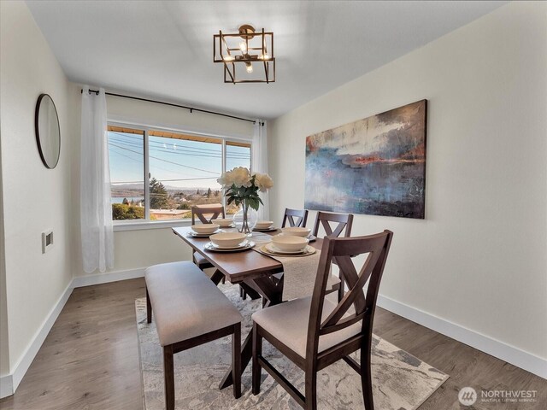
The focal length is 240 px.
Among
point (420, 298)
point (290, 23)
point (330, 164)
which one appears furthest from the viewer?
point (330, 164)

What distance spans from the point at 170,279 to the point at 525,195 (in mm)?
2375

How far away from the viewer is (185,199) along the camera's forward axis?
362cm

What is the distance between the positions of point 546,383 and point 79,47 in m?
4.11

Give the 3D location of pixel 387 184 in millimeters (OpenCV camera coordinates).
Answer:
(1066, -196, 2275)

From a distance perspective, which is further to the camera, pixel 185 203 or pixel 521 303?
pixel 185 203

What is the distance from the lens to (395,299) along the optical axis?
2.30 metres

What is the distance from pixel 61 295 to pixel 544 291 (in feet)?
12.5

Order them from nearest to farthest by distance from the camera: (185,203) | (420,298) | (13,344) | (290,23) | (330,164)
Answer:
(13,344)
(290,23)
(420,298)
(330,164)
(185,203)

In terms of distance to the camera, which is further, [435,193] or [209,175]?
[209,175]

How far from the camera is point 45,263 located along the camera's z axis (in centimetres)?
196

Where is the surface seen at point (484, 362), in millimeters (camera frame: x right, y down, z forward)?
(1396, 1045, 1613)

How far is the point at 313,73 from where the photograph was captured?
8.24 ft

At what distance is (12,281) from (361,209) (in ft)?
8.91

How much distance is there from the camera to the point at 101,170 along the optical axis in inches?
111

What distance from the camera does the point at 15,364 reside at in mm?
1413

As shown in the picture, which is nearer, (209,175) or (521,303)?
(521,303)

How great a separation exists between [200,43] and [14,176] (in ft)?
5.26

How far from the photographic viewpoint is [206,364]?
1582 millimetres

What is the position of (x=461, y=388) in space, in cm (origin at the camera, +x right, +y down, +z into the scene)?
(108, 105, 140)

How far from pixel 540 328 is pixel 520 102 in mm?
1414

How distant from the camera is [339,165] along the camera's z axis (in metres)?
2.77

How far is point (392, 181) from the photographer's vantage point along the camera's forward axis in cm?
224
